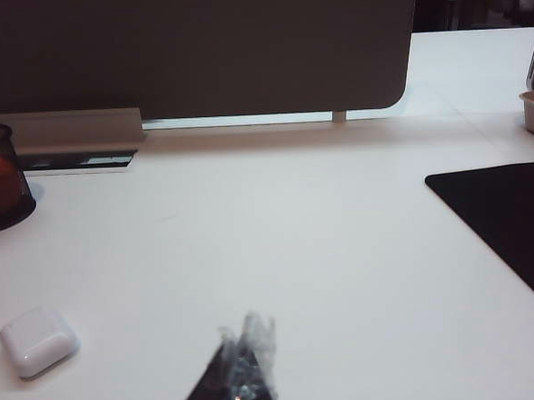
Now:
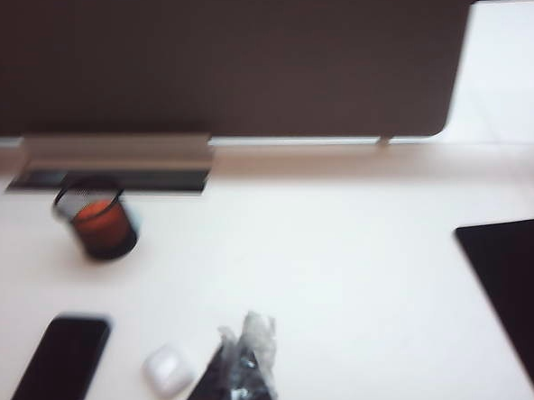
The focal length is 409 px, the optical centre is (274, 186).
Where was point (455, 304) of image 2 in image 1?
[440, 243]
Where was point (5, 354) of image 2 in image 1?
out of view
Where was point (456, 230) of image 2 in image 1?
[427, 178]
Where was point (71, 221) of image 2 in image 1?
out of view
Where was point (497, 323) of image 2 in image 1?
[496, 258]
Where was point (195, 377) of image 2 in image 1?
[78, 350]
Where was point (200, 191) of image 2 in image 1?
[125, 165]
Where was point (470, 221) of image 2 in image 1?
[441, 170]
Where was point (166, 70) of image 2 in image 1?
[87, 27]
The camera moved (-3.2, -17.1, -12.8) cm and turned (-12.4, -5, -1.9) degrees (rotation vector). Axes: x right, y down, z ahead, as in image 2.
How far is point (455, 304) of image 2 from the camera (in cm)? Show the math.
Same point in image 1: (440, 243)
Lens distortion: small
Corrected for the turn = (440, 243) rotated by (12.4, 5, 1.9) degrees = (481, 161)
Shift in y = 161 - 304 = -143 px
Pixels from centre = 161 - 186 = -25 px
Depth = (focal length * move down - pixels from centre * move ahead) / shift = (409 * (-17.1) - (-25) * (-12.8)) / (-143) = (-6993.9 - 320) / (-143) = -7313.9 / (-143) = 51.1 cm
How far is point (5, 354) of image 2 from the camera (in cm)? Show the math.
Same point in image 1: out of view, so can't triangulate
Estimated depth ~ 51.1 cm
